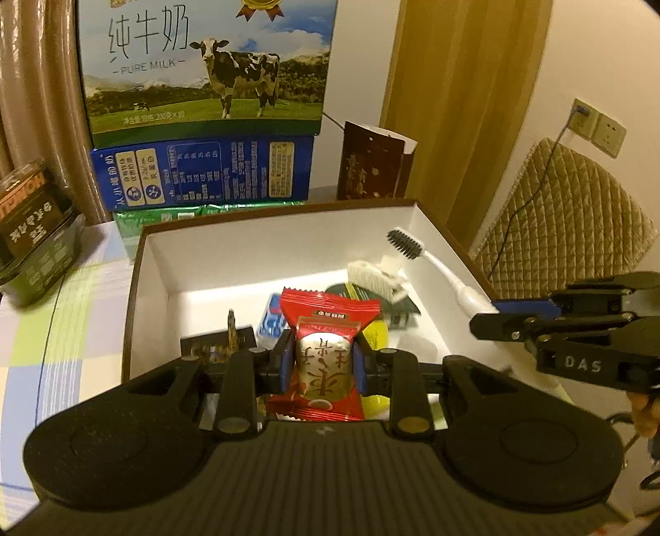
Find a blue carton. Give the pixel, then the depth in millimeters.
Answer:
[202,173], 337 millimeters

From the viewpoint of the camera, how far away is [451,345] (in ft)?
1.182

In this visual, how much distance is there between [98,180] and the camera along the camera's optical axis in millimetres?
306

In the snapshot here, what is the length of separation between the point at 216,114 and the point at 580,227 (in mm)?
817

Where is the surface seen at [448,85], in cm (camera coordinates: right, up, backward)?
(26.3, 38.2, -54.2)

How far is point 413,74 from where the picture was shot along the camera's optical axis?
1.645ft

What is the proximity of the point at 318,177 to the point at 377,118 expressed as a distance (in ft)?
0.571

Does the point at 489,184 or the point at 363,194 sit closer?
the point at 363,194

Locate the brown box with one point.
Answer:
[136,289]

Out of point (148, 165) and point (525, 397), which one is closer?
point (525, 397)

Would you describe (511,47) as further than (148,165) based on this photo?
Yes

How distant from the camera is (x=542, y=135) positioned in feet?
2.172

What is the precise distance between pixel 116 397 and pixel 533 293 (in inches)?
36.82

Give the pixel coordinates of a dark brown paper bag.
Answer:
(373, 165)

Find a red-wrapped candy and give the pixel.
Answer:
(326, 359)

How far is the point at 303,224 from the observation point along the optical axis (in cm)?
36.8

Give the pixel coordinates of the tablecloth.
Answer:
(62, 330)

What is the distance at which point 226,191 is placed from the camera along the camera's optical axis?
0.362m

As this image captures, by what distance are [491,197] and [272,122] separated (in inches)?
33.11

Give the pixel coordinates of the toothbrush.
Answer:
(471, 298)

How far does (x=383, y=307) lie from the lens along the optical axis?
36.9 cm

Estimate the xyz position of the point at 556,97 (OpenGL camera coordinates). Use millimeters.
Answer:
(641, 460, -576)

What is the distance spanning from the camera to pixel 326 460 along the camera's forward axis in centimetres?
5.2
